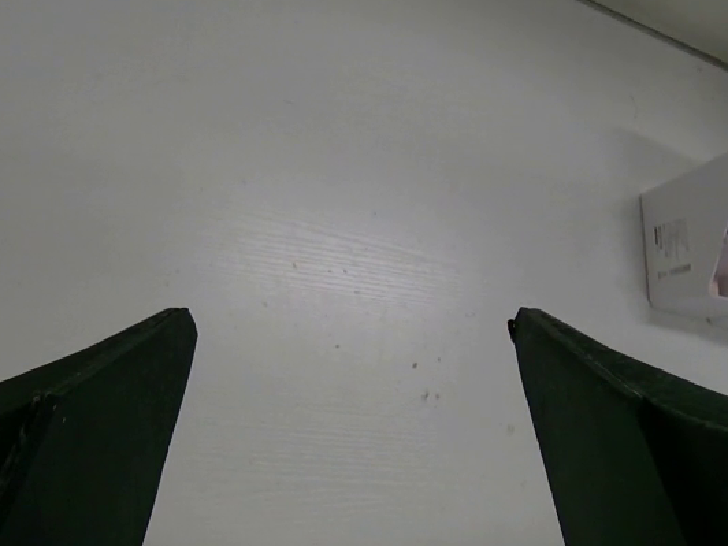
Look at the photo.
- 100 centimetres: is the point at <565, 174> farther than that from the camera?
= no
